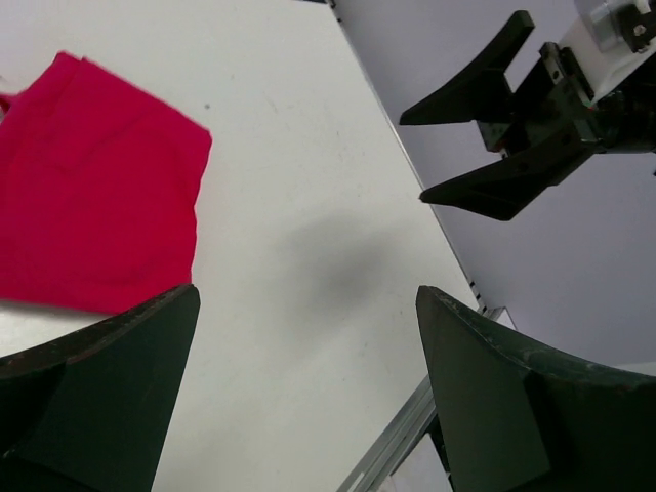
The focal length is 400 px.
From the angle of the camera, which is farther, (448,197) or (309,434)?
(309,434)

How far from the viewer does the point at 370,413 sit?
0.528 m

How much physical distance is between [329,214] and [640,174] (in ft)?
1.641

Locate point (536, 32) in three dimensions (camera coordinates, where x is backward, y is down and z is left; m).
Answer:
(-0.647, -0.354, -0.352)

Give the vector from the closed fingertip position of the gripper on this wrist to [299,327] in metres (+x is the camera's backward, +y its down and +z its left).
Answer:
(-0.346, 0.079, 0.020)

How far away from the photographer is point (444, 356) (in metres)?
0.118

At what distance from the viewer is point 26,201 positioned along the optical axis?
1.033ft

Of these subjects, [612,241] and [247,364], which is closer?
[247,364]

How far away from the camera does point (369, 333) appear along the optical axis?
57.1cm

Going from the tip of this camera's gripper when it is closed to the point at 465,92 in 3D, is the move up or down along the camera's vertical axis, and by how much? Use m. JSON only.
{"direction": "up", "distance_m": 0.151}

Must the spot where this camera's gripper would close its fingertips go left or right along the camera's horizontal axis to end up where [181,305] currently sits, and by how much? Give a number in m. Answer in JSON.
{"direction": "left", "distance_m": 0.041}

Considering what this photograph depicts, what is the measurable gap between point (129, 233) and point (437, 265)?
0.543m

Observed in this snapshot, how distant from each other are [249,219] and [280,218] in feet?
0.158

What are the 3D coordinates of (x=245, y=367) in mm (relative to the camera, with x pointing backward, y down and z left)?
(-433, 126, 81)

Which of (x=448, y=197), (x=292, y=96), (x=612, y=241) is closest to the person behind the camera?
(x=448, y=197)

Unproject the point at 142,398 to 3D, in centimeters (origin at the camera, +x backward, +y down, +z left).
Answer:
(-10.7, 4.0, 4.7)

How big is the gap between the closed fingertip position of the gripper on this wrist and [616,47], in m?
0.258

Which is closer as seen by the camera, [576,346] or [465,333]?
[465,333]

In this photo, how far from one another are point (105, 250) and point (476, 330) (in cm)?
33.4

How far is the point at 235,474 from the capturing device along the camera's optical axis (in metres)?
0.392

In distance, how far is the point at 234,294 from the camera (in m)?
0.450

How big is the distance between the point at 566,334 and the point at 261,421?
0.667 meters

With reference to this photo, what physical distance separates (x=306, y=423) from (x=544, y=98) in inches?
15.65

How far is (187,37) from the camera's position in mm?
516

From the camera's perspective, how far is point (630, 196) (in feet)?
2.129

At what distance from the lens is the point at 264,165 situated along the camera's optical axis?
1.765 feet

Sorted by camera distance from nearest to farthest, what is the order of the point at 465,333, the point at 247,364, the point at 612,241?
the point at 465,333, the point at 247,364, the point at 612,241
